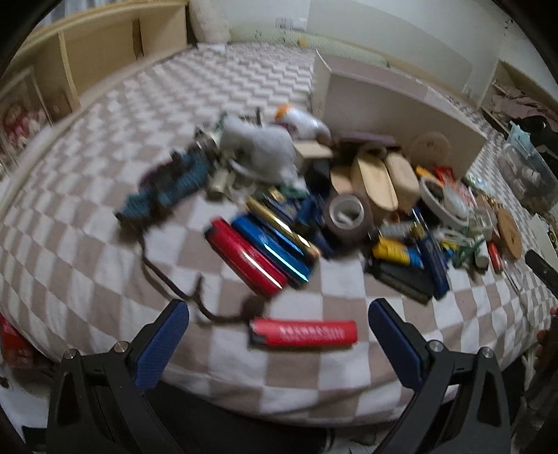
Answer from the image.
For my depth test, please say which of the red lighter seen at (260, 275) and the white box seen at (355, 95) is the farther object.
the white box
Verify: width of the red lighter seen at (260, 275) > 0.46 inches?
yes
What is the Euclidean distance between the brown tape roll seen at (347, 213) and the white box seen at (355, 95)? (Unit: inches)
6.7 inches
